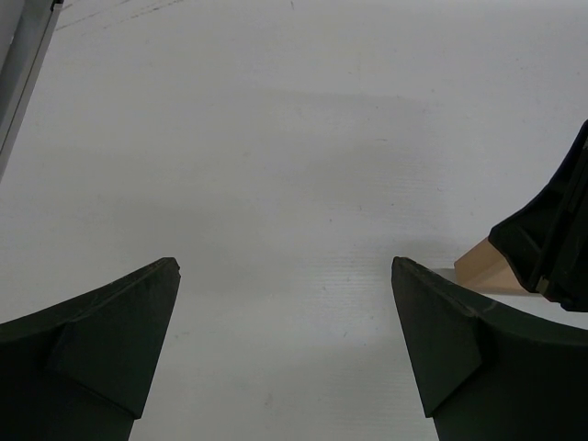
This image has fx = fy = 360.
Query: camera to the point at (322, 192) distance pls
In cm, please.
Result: around 37.1 centimetres
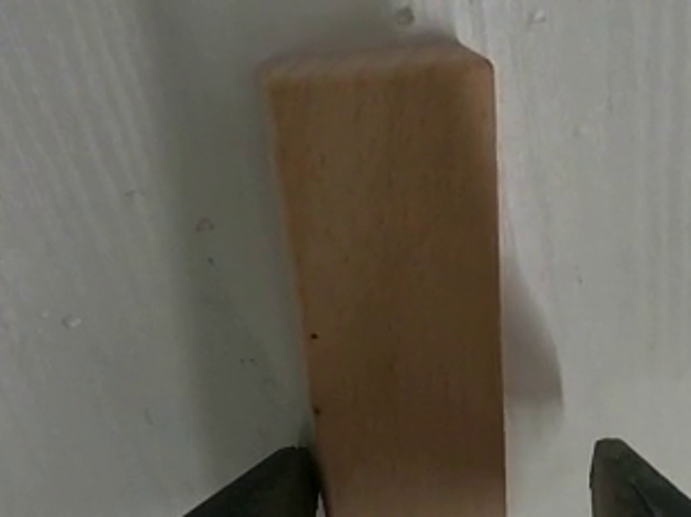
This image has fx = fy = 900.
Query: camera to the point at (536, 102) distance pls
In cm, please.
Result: around 13.4 centimetres
